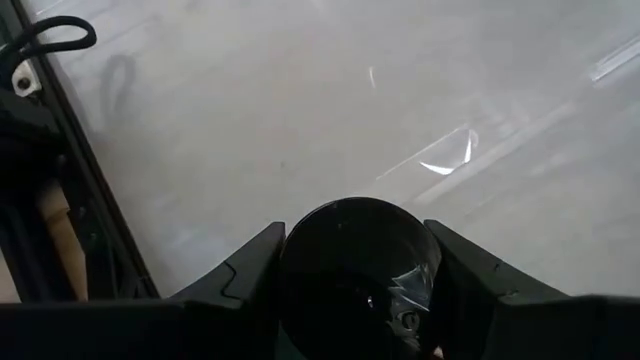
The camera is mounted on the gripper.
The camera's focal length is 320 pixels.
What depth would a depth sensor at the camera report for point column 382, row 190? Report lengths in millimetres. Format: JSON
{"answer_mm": 242}
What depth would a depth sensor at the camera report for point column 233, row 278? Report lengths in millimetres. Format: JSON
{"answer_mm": 68}
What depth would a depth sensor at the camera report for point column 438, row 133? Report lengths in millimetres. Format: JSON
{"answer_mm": 246}
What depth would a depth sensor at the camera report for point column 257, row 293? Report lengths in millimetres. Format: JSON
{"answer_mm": 71}
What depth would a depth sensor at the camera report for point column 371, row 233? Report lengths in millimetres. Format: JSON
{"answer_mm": 85}
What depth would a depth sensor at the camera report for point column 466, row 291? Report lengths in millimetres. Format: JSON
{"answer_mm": 75}
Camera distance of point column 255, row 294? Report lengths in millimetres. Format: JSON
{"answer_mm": 69}
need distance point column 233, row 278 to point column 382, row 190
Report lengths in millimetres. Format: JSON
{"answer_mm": 186}
